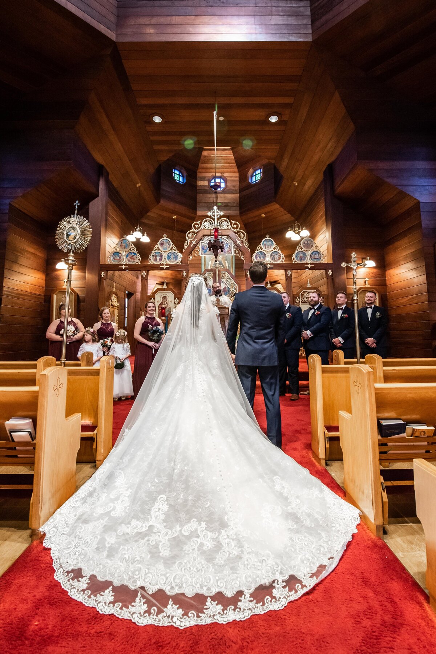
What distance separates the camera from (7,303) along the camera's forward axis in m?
6.36

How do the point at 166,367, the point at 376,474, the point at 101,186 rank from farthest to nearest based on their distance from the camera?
1. the point at 101,186
2. the point at 166,367
3. the point at 376,474

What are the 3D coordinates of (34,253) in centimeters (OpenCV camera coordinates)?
(-433, -174, 731)

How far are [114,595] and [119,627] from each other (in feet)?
0.37

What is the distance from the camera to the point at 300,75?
616 cm

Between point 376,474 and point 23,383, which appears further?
point 23,383

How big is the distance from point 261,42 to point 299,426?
6.48 metres

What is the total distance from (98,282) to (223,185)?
23.4 ft

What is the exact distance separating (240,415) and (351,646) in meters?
1.21

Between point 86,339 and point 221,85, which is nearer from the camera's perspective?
point 86,339

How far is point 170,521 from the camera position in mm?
1509

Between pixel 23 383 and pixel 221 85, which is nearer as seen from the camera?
pixel 23 383

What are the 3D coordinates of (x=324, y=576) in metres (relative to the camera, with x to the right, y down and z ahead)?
(0.46, 1.09, 1.35)

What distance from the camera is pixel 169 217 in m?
11.8

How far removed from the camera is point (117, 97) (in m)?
6.57

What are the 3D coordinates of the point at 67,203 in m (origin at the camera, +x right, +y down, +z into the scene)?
(-3.64, -2.98, 7.48)

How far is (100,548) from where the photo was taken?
140 cm

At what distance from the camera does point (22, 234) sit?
22.5 ft

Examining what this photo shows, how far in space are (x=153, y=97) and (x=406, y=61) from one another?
4910 millimetres

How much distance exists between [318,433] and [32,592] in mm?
2188

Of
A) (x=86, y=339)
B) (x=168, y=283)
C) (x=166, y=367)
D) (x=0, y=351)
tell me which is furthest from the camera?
(x=168, y=283)

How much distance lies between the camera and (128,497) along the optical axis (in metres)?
1.62

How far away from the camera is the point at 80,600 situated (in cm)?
123
